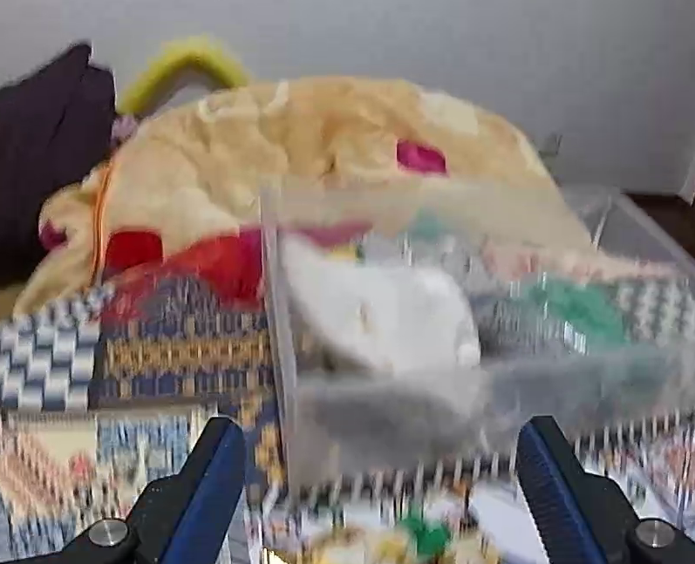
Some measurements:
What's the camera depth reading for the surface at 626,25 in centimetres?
Around 164.3 centimetres.
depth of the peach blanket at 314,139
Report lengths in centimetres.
The camera is 79.9 centimetres from the peach blanket at 314,139.
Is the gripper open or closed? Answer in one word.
Open
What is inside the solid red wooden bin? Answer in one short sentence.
The bin is clear plastic, not solid red wood, and it holds a white item along with some green and grey things.
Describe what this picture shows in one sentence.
A gripper with two dark fingers faces a clear plastic bin holding a white item and other things, set on patterned fabric with a fluffy peach blanket piled behind it.
